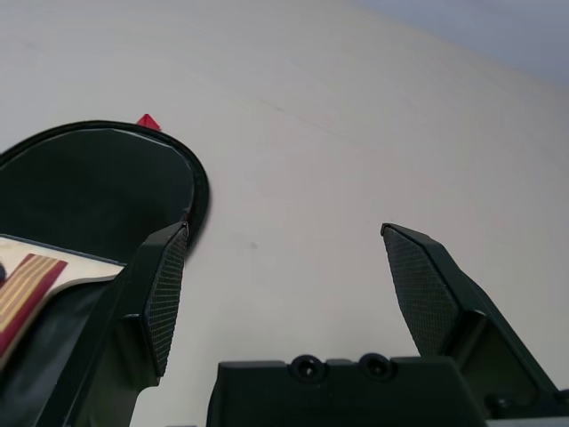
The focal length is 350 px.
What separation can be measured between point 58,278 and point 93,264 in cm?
2.1

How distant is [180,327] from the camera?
0.228m

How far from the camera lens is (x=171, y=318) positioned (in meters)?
0.102

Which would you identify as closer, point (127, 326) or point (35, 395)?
point (127, 326)

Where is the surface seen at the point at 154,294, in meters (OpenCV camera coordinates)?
(-0.031, 0.020, 0.086)

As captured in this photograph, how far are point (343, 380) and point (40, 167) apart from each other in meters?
0.278

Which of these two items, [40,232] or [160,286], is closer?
[160,286]

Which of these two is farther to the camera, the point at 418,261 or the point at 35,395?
the point at 35,395

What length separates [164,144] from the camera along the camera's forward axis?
0.295 metres

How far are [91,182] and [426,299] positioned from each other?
0.806ft

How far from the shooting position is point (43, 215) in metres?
0.234

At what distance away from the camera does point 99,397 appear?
67 mm

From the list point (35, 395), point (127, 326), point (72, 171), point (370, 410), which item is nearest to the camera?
point (370, 410)

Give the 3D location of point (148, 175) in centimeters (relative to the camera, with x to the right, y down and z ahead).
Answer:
(-10.3, -3.0, 27.4)

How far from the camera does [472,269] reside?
29.4 centimetres

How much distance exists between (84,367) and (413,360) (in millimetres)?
63

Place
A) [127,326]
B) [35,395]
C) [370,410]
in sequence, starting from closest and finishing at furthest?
[370,410]
[127,326]
[35,395]

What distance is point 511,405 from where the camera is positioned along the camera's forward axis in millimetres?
68

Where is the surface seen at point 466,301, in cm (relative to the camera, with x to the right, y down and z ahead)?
(4.5, 2.1, 8.4)

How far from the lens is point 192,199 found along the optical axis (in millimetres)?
272

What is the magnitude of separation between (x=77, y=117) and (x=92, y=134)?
33 mm

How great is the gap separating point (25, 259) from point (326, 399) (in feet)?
0.733

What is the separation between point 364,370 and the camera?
0.207ft
